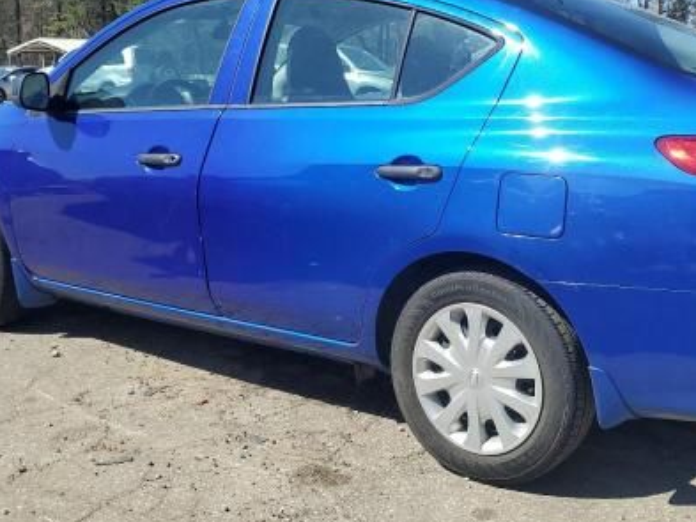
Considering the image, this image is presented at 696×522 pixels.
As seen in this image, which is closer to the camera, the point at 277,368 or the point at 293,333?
the point at 293,333

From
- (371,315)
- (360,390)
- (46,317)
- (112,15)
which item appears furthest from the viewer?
(112,15)

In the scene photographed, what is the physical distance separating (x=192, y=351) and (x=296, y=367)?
1.85 feet

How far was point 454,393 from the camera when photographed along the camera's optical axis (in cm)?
293

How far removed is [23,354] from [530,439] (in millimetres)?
2589

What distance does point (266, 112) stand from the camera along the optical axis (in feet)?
11.0

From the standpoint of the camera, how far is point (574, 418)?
2.68 metres

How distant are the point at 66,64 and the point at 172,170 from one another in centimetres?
101

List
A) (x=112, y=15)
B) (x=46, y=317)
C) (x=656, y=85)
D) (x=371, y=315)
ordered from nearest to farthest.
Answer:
1. (x=656, y=85)
2. (x=371, y=315)
3. (x=46, y=317)
4. (x=112, y=15)

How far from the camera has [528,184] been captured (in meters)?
2.61

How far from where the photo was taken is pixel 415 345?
2.98 metres

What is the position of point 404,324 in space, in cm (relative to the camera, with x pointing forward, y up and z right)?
(299, -21, 19)

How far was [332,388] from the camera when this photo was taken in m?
3.84

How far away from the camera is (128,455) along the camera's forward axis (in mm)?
3259

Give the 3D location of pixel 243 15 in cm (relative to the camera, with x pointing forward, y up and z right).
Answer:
(357, 96, -40)

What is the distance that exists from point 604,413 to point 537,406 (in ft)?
0.68

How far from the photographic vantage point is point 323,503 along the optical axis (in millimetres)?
2875

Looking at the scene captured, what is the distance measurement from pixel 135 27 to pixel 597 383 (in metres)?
2.54

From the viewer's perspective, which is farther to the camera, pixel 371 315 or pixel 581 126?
pixel 371 315

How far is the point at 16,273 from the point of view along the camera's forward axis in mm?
4466

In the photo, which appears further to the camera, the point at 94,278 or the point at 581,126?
the point at 94,278

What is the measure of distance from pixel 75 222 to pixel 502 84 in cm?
207

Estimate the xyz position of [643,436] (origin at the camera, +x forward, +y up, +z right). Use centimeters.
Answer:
(325, -64, 108)
